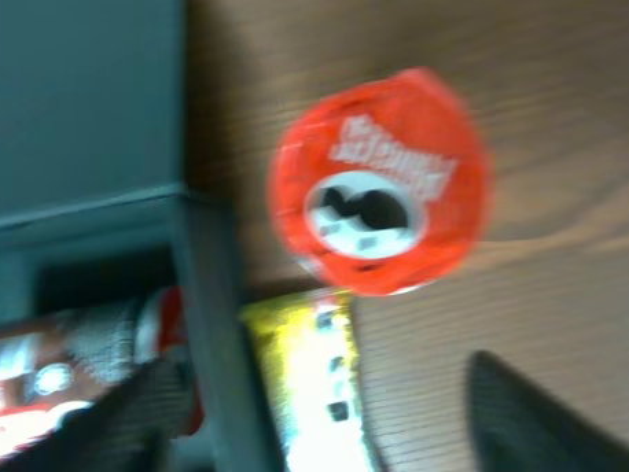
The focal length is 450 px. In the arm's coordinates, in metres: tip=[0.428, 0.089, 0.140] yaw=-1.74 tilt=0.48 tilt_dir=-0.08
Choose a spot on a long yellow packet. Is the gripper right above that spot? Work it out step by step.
Long yellow packet: pixel (300, 327)
Where the gripper would land: (329, 305)
Gap right in the picture ≈ -0.014 m
Gap up in the picture ≈ -0.012 m
Picture right, in the arm's axes = (cos(yaw), sin(yaw)) = (cos(-1.74), sin(-1.74)) = (-0.168, -0.986)
Picture up, in the arm's axes = (-sin(yaw), cos(yaw)) = (0.986, -0.168)
Move = gap right × picture right + gap up × picture up = -0.014 × (-0.168, -0.986) + (-0.012) × (0.986, -0.168) = (-0.009, 0.016) m
Target = tip + move = (0.428, 0.089) + (-0.009, 0.016) = (0.419, 0.105) m
Distance to move = √((-0.009)² + 0.016²) = 0.018 m
Lined up (within 0.02 m)? 0.018 < 0.02, so yes
